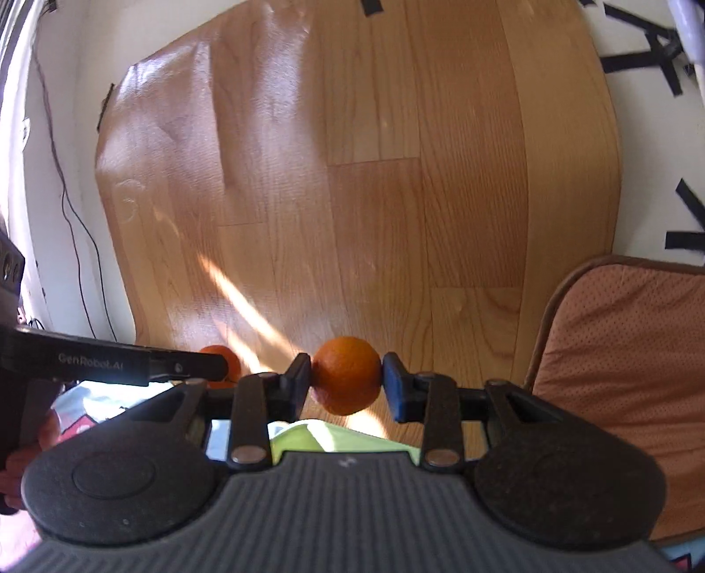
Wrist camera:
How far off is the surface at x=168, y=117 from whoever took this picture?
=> 0.373 metres
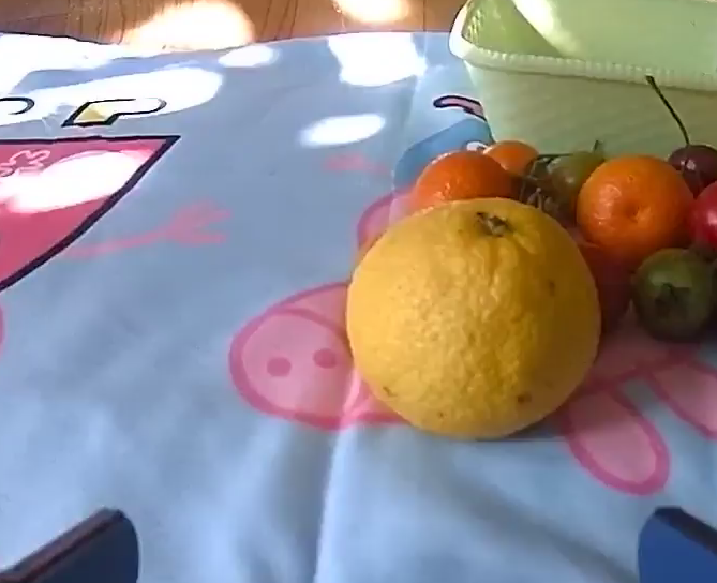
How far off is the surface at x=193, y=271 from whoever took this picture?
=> 0.295 metres
